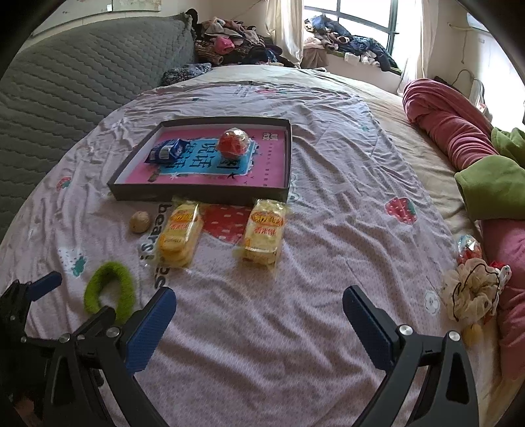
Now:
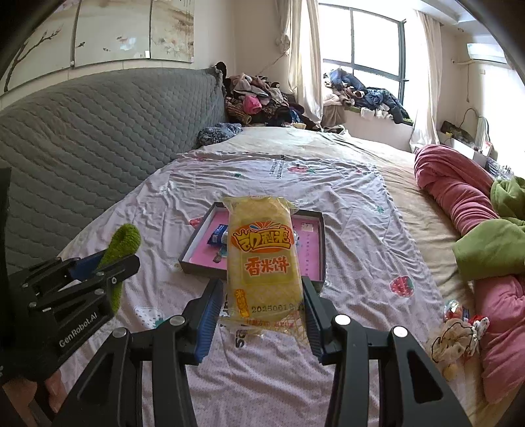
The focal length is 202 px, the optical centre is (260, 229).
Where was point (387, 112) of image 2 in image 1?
[374, 59]
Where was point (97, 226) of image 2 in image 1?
[47, 177]
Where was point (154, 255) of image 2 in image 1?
[89, 188]
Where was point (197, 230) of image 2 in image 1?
[136, 151]
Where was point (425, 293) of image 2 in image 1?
[430, 224]
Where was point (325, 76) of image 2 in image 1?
[307, 21]
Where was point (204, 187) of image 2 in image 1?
[157, 114]
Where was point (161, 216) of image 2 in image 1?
[107, 149]
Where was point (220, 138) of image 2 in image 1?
[186, 76]
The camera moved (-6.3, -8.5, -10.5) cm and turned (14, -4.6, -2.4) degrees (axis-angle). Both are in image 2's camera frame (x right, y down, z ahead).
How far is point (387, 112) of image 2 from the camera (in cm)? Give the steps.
Same point in image 1: (374, 59)
Lens distortion: too large to triangulate
Depth by eye ≈ 199.6 cm
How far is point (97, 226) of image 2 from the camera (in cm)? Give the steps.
Same point in image 1: (47, 177)
Lens distortion: too large to triangulate
Depth by eye ≈ 51.0 cm
